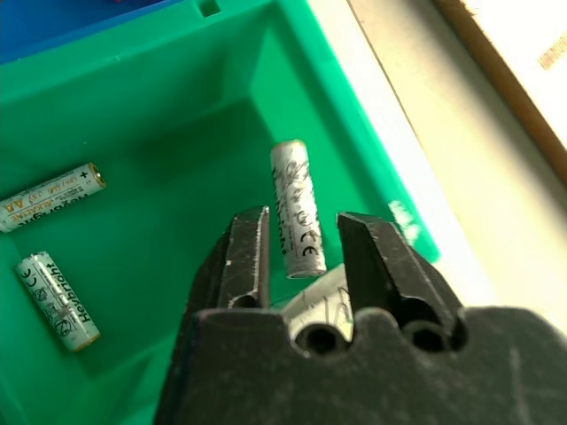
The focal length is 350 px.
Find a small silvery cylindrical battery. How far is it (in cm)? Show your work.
Pixel: (48, 287)
Edge pixels: (28, 256), (86, 345)
Apparent span = sqrt((86 - 28)^2 + (345 - 256)^2) = 106 px
Real span: about 5.2 cm
Distance from the camera = focal length * real span / apparent span = 350 * 5.2 / 106 = 17.2 cm
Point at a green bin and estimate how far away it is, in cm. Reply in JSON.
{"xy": [178, 97], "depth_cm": 16.5}
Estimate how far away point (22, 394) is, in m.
0.13
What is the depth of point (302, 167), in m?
0.15
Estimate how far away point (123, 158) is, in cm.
18.9
